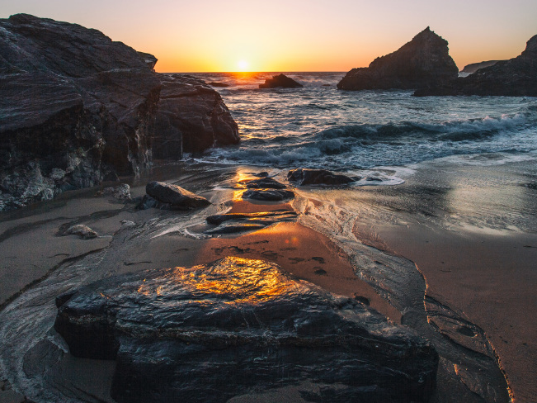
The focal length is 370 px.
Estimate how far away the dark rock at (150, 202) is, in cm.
415.2
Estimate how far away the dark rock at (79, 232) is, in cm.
325.4
